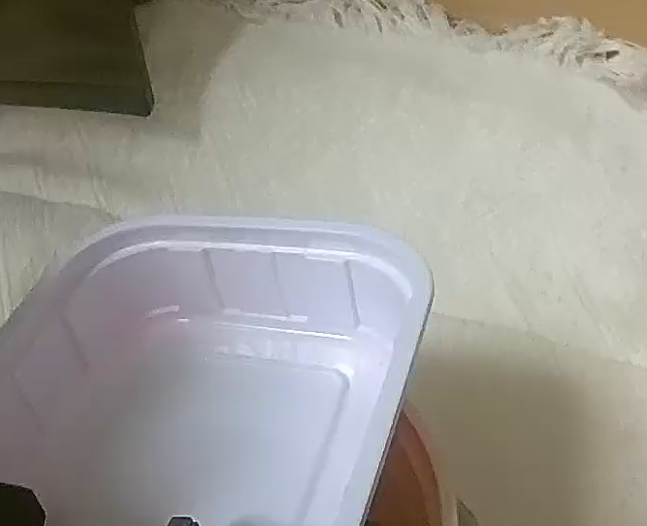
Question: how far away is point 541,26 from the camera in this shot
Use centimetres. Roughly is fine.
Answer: About 41 cm.

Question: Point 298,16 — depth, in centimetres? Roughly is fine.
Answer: It's roughly 45 cm from the lens.

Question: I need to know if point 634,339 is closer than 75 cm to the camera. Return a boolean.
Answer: True

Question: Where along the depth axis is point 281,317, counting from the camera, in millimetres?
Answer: Somewhere near 192 mm.

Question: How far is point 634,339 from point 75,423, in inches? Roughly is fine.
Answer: That's roughly 11 in.

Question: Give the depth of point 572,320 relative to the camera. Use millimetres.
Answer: Approximately 366 mm.

